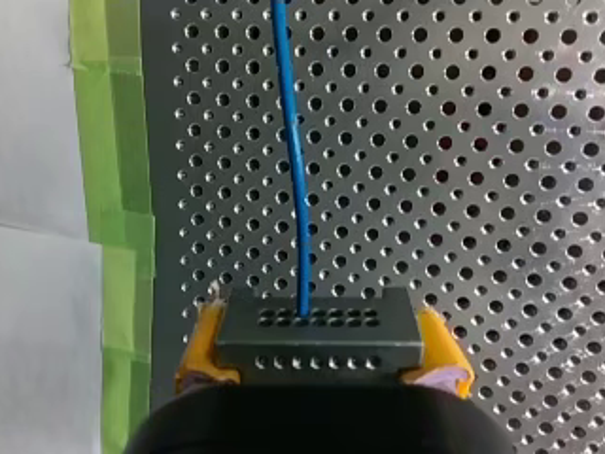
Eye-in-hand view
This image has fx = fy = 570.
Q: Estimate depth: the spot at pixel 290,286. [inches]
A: 15.2 inches.
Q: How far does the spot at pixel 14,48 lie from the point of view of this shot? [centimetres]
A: 39.2 centimetres.
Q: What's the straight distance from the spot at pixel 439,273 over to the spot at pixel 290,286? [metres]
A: 0.100 metres.
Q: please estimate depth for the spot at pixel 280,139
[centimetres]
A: 36.7 centimetres.
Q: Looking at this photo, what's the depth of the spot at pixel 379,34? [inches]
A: 13.2 inches.
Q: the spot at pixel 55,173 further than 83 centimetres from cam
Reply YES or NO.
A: NO.
